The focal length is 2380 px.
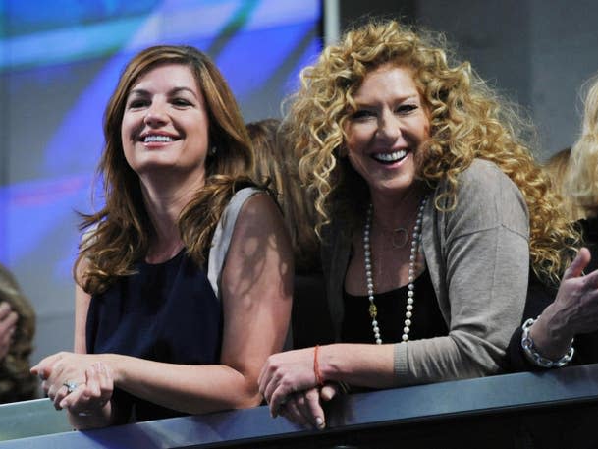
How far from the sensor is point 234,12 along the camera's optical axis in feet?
34.3

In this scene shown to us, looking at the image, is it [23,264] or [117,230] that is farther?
[23,264]

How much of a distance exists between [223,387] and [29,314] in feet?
10.6

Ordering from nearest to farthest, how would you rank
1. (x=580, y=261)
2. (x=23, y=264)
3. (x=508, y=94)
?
(x=580, y=261), (x=508, y=94), (x=23, y=264)

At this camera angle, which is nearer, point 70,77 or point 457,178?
point 457,178

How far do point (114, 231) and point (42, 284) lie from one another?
4907mm

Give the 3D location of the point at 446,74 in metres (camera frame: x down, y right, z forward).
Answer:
(-0.33, 0.32, 5.19)

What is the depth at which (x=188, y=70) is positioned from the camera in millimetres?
5605

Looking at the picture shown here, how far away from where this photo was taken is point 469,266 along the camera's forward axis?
4.65m

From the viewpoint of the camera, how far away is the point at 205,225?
17.2 feet

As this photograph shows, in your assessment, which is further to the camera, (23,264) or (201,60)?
(23,264)

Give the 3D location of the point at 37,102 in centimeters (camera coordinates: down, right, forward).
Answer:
(-55, -117, 1072)

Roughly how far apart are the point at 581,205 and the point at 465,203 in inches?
49.0

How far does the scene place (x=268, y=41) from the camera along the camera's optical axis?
1034 cm

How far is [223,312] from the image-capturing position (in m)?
5.11

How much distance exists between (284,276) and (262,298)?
95 mm

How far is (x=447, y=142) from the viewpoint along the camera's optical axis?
5.00 m

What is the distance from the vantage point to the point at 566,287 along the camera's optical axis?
165 inches

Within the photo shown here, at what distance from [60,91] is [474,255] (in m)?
6.26

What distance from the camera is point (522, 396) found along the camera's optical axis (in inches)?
166

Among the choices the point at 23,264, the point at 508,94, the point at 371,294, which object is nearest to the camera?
the point at 371,294

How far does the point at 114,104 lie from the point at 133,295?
1.67 feet

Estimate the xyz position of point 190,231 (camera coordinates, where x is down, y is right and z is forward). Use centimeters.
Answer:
(2, -24, 528)
